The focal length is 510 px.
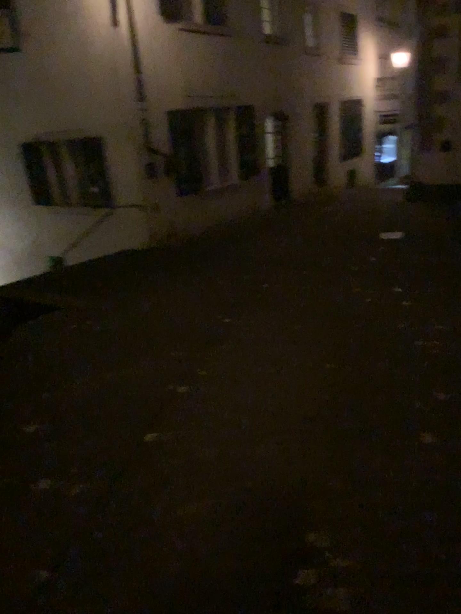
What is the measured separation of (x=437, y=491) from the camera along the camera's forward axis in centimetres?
236

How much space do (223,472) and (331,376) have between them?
1.41 m

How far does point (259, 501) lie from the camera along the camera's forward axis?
247cm

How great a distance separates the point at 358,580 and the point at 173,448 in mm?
1441

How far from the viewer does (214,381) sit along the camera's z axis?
4.09 meters

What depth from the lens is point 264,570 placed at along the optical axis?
2018 mm

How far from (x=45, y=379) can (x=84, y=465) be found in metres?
1.57

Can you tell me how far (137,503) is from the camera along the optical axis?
8.44 feet

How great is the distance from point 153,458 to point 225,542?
0.91 m

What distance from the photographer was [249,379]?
4.05m

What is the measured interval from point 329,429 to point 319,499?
708 millimetres

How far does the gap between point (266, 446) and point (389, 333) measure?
212cm

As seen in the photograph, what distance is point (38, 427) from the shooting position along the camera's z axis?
3.48 metres

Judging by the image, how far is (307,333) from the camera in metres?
4.93

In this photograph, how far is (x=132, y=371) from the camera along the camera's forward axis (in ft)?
14.5

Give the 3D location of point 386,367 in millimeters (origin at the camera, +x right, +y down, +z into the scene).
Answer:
(1205, 512, 3902)

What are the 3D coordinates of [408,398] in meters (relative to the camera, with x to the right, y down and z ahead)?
(1.18, 0.64, 3.35)

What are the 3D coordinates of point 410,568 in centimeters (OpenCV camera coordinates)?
(69, 103, 195)
